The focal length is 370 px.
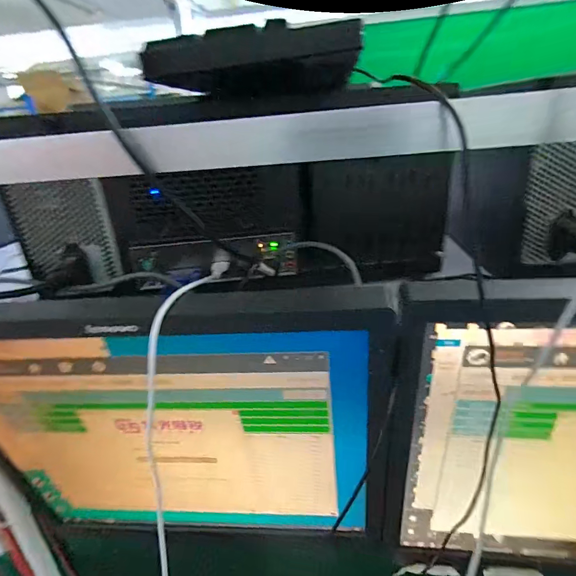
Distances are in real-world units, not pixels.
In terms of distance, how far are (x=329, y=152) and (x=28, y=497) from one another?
49.7 cm

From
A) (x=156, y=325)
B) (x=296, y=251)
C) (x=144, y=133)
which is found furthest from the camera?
(x=296, y=251)

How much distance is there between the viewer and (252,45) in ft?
0.769

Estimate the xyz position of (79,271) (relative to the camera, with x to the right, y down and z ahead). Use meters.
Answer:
(-0.202, -0.016, 0.360)

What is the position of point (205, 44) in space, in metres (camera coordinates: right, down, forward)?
(-0.051, -0.150, 0.229)

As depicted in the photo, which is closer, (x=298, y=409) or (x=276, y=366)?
(x=276, y=366)

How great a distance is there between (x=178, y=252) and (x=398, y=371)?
23.2cm

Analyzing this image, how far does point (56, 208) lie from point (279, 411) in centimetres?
26.8

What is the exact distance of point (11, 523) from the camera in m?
0.422

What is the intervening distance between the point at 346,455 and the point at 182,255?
0.238 metres

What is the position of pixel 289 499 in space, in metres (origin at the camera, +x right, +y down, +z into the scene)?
(0.001, 0.218, 0.383)

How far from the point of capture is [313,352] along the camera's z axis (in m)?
0.259

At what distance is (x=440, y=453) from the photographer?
30.4cm

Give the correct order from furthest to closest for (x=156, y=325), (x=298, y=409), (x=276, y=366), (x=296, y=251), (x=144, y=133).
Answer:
(x=296, y=251)
(x=298, y=409)
(x=276, y=366)
(x=156, y=325)
(x=144, y=133)

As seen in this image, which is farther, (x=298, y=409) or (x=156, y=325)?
(x=298, y=409)

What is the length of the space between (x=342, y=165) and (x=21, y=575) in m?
0.617

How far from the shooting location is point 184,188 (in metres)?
0.342

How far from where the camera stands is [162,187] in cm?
33.8

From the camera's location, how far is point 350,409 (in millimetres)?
285

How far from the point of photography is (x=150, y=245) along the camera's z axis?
0.362 m

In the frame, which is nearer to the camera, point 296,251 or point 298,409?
point 298,409

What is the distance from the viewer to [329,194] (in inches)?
14.08

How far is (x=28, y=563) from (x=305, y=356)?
47.3 centimetres
